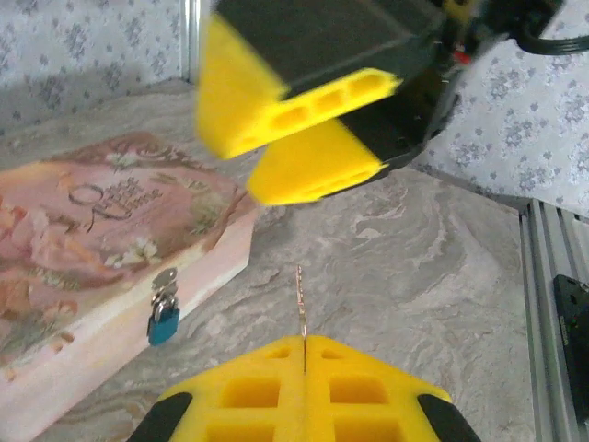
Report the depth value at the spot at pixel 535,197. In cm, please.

Roughly 64.2 centimeters.

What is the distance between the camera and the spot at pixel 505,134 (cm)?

Roughly 61.2 centimeters.

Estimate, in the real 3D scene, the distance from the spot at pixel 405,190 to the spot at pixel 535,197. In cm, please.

About 26.1 centimeters, straight-line.

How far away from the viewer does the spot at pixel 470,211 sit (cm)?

Estimated at 56.7 centimeters.

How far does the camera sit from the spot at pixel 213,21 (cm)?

About 10.1 centimeters from the camera.

